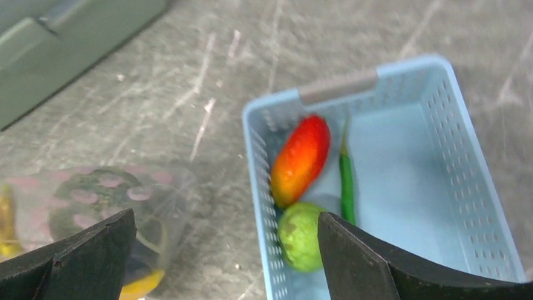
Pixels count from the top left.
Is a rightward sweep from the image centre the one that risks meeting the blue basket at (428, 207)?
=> yes
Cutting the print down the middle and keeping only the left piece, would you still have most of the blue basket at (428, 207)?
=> no
